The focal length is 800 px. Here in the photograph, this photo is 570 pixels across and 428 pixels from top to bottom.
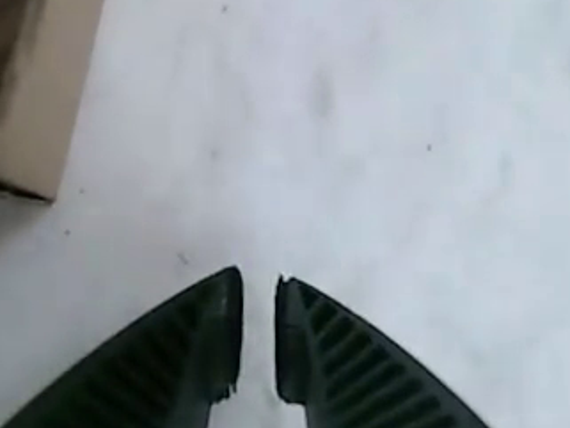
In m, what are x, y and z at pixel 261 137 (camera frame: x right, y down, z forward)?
(-0.004, -0.015, 0.156)

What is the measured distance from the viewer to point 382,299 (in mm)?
154

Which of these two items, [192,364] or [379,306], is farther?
[379,306]

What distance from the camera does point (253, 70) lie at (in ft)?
0.514

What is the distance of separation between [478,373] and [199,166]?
68 mm

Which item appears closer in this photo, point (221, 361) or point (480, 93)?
point (221, 361)

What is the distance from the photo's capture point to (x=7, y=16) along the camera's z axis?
5.88 inches

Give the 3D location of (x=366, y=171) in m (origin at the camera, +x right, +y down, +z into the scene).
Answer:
(0.016, -0.008, 0.157)

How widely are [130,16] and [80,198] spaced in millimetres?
36

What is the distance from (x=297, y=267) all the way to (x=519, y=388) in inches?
1.96

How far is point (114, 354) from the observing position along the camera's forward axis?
0.378 ft

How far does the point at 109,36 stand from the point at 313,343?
0.245ft

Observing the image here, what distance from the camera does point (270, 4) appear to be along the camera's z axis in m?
0.158

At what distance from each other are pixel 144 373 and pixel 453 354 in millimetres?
69

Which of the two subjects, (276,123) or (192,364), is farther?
(276,123)

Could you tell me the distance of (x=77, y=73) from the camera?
14.3 centimetres

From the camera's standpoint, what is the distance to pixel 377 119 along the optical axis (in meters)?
0.158

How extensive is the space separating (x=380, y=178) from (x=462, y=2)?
1.57 inches

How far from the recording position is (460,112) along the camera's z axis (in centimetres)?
16.0

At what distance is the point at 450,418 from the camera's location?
0.102 m

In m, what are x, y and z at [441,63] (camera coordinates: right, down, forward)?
(0.031, -0.030, 0.160)
